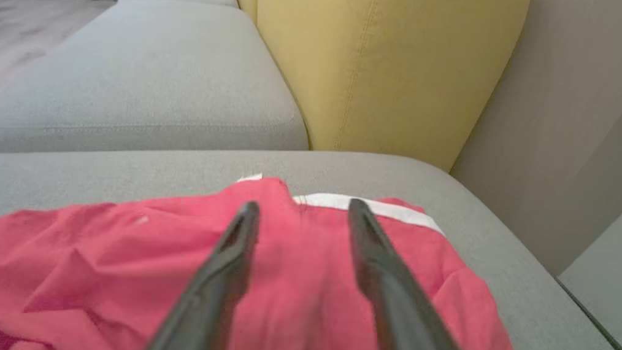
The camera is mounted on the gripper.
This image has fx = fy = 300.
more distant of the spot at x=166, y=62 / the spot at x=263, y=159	the spot at x=166, y=62
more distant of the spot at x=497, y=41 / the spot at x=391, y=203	the spot at x=497, y=41
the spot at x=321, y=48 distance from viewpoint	567mm
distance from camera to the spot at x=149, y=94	522mm
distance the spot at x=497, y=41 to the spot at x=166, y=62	610mm
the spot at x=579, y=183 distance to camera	475mm
